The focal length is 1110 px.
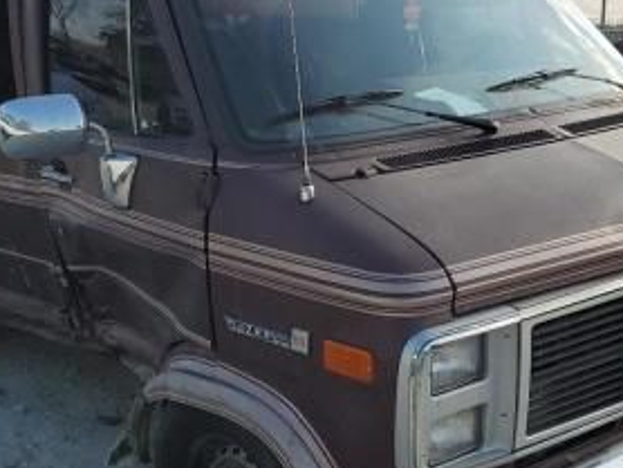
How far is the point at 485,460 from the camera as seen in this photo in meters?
2.91

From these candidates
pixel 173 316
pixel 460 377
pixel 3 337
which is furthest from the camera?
pixel 3 337

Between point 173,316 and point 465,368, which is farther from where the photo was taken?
point 173,316

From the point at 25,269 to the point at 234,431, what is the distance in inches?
60.8

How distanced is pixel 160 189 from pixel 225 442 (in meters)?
0.83

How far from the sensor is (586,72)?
166 inches

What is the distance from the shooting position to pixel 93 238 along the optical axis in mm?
3922

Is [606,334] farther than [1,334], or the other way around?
[1,334]

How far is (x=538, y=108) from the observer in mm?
3886

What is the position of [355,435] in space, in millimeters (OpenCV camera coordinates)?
(115, 532, 2912)

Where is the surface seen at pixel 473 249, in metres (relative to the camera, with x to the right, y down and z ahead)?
(0.42, 0.04, 2.91)

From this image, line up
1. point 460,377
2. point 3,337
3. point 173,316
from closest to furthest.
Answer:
point 460,377
point 173,316
point 3,337

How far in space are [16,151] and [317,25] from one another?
104 centimetres

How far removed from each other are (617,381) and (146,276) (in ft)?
5.02

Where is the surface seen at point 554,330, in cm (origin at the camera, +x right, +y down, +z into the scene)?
(65, 26, 300)

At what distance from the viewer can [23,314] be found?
4597 millimetres

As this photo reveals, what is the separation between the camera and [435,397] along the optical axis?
2.79 meters

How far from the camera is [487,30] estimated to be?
4.11m

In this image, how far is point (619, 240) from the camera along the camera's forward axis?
3138mm

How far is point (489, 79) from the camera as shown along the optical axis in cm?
394

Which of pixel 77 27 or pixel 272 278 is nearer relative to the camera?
pixel 272 278

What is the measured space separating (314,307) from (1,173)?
6.21 ft

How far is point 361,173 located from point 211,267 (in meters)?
0.53
